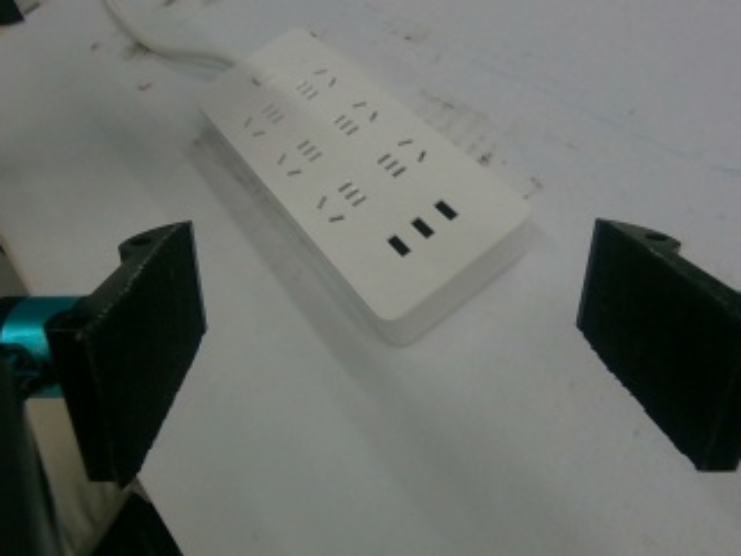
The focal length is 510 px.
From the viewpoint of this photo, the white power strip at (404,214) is twenty-four centimetres away.
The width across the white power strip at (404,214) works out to eight centimetres.
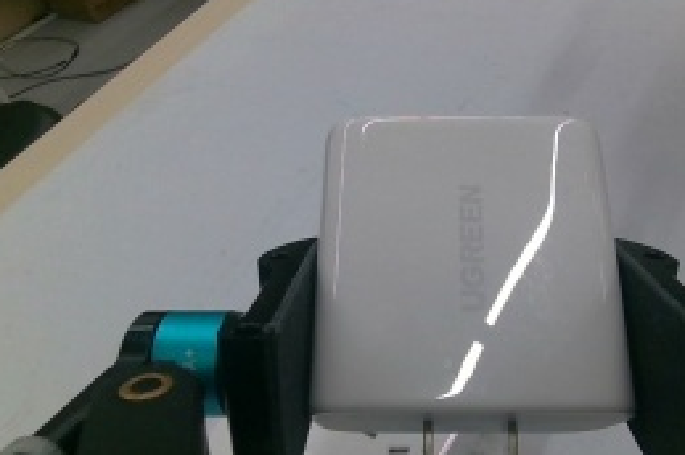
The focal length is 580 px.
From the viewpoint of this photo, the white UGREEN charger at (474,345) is nine centimetres away.
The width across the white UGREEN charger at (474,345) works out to five centimetres.
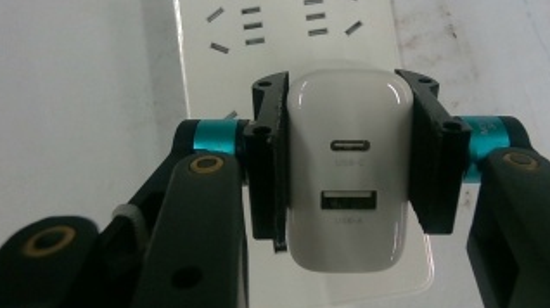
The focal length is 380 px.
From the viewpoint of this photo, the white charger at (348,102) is nine centimetres away.
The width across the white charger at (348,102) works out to three centimetres.
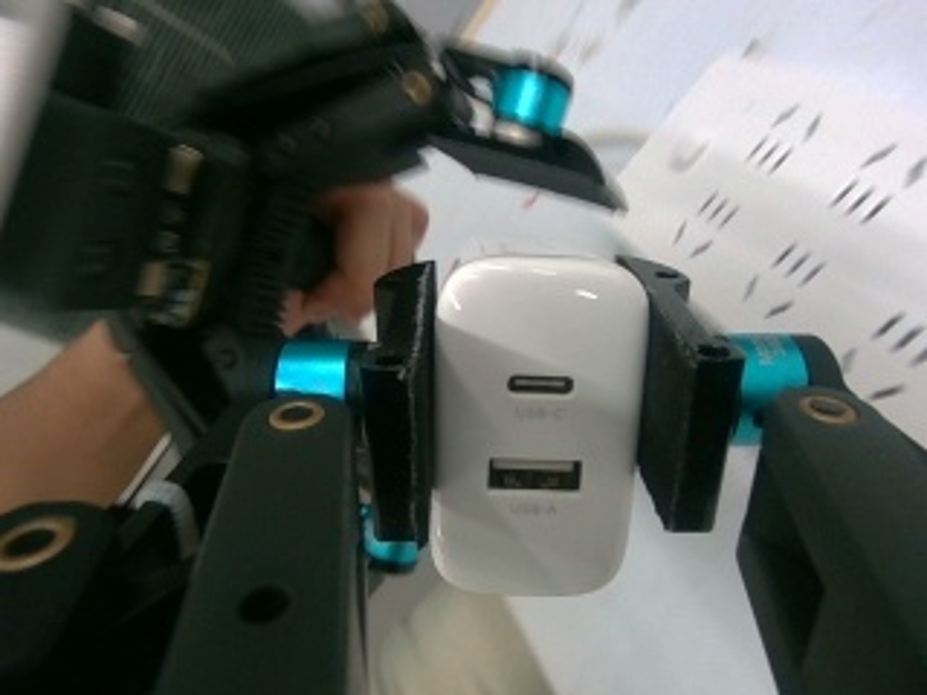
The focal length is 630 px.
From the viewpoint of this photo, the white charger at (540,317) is nine centimetres away.
